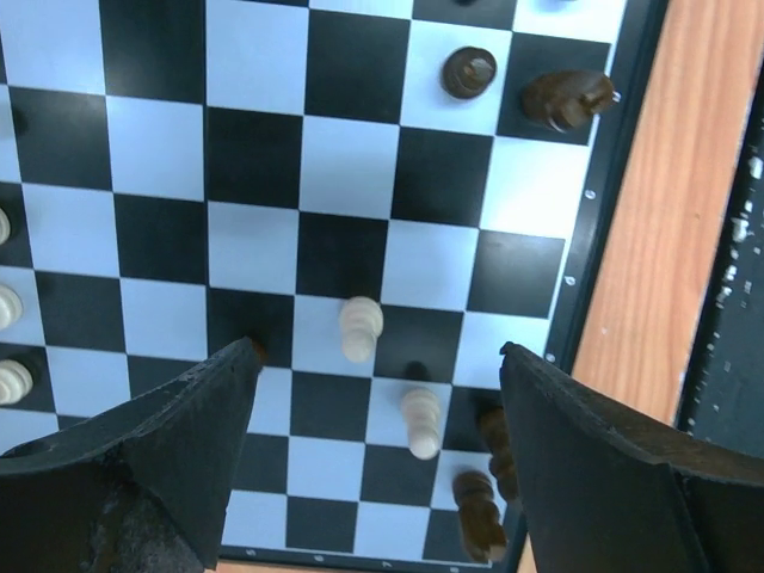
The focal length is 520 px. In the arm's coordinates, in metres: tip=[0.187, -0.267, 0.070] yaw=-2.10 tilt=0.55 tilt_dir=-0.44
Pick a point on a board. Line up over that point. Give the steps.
Board: at (238, 170)
Where the gripper would land: (384, 298)
Gap right in the picture: about -0.051 m
Gap up in the picture: about 0.046 m
Picture right, in the arm's axes = (cos(yaw), sin(yaw)) = (cos(-2.10), sin(-2.10)) = (-0.505, -0.863)
Picture up, in the arm's axes = (-sin(yaw), cos(yaw)) = (0.863, -0.505)
Move = gap right * picture right + gap up * picture up = -0.051 * (-0.505, -0.863) + 0.046 * (0.863, -0.505) = (0.065, 0.021) m
Goal = tip + move = (0.187, -0.267) + (0.065, 0.021) = (0.252, -0.246) m
Distance to move = sqrt(0.065^2 + 0.021^2) = 0.068 m
Lined up to begin with (within 0.02 m)? 0.068 >= 0.02, so no
